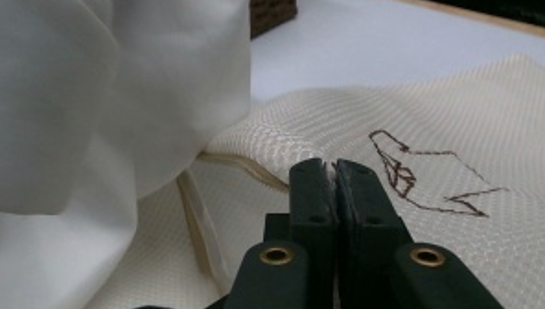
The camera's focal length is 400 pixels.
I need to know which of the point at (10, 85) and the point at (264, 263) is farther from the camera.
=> The point at (10, 85).
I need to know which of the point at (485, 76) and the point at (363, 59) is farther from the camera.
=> The point at (363, 59).
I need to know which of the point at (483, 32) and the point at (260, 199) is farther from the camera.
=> The point at (483, 32).
